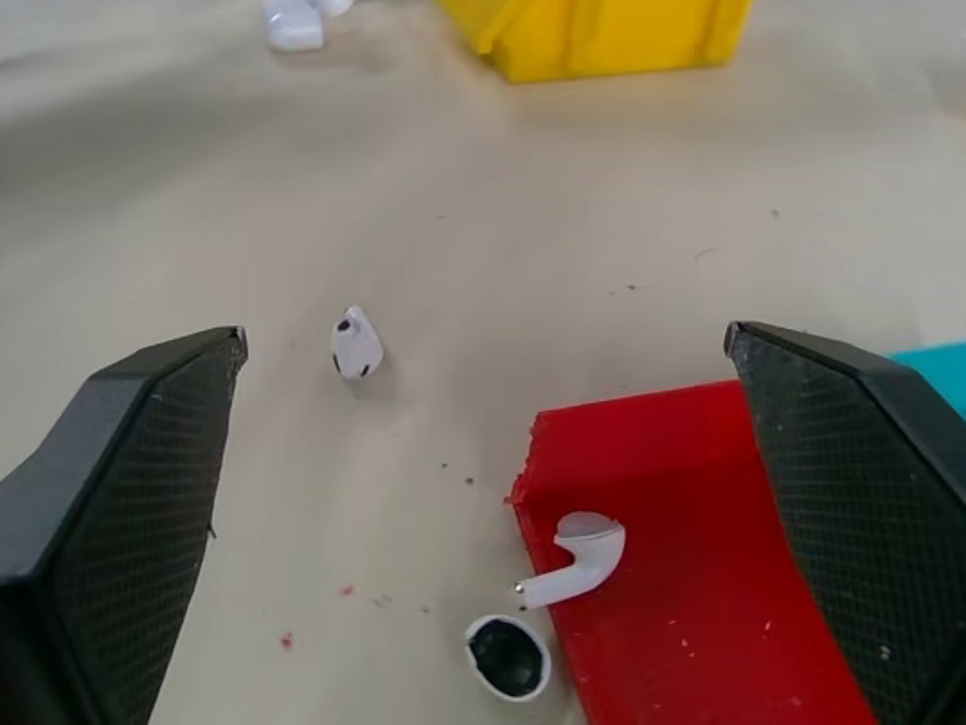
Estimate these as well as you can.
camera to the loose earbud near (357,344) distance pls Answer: Somewhere near 22.8 cm.
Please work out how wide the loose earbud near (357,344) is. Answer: 1.6 cm wide.
